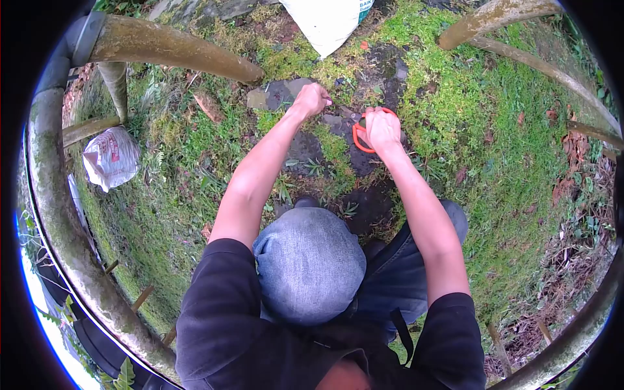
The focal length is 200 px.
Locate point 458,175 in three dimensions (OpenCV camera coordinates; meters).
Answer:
(0.449, -0.079, 0.551)

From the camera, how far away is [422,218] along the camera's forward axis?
0.33 m

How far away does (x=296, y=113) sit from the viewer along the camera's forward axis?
404 mm

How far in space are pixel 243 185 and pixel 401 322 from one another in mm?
380

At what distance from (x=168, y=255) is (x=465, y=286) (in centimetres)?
144.2

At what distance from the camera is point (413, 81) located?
45.3 centimetres

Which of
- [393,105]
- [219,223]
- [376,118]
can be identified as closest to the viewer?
[219,223]

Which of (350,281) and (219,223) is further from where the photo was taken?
(219,223)

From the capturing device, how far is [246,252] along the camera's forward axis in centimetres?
24.4

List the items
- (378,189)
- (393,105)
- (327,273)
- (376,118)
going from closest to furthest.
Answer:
(327,273) < (376,118) < (393,105) < (378,189)

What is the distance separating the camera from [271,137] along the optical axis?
36.5cm

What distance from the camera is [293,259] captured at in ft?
0.61

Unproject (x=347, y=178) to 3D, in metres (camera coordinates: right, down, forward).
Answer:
(0.070, -0.063, 0.584)

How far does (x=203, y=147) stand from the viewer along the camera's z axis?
2.142 feet

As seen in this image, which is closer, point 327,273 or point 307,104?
point 327,273

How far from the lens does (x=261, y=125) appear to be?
1.844 feet

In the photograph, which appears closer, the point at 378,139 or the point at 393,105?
the point at 378,139

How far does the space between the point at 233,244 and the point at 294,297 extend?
4.54 inches

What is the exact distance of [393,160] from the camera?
1.240 feet

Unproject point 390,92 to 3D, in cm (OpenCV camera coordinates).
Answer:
(18.5, -29.5, 47.4)

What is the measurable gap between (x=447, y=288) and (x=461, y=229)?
15.2 centimetres

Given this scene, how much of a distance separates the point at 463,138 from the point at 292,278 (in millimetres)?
636

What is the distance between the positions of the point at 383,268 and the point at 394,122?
327 millimetres
